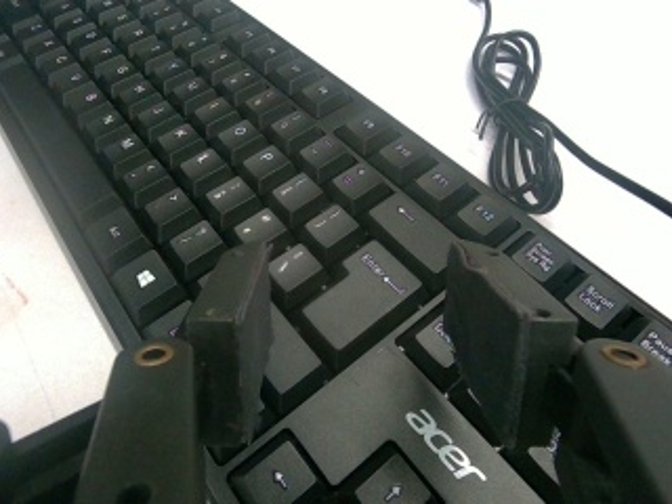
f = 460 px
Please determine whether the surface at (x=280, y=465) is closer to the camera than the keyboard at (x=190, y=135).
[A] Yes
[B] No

[A] Yes

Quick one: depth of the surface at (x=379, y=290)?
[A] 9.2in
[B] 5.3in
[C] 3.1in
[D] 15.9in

[B] 5.3in

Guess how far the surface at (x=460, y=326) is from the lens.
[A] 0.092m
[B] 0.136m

[A] 0.092m

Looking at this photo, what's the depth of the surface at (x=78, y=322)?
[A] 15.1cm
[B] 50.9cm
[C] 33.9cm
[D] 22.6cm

[A] 15.1cm

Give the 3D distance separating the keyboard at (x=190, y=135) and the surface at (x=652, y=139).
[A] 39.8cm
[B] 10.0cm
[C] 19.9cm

[C] 19.9cm

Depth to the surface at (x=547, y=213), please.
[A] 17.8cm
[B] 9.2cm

[A] 17.8cm

